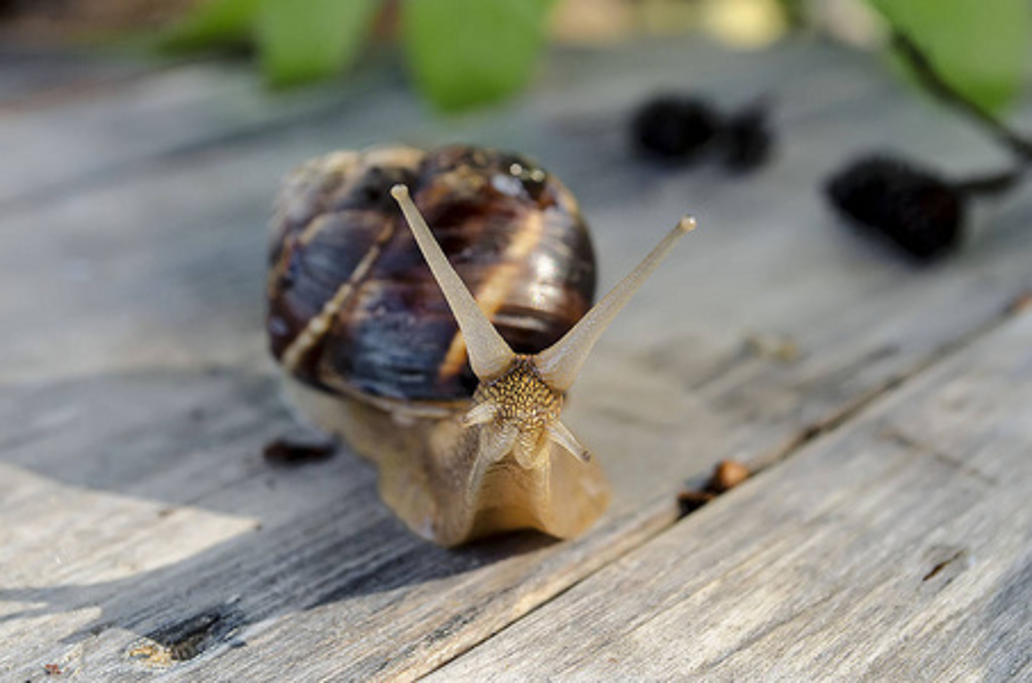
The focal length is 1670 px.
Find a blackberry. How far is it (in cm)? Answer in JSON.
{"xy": [901, 203], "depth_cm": 24.2}
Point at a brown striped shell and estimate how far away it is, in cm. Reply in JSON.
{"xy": [388, 281], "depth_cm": 19.3}
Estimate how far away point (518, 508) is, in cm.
18.0
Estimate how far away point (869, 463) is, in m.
0.194
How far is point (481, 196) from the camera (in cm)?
19.3
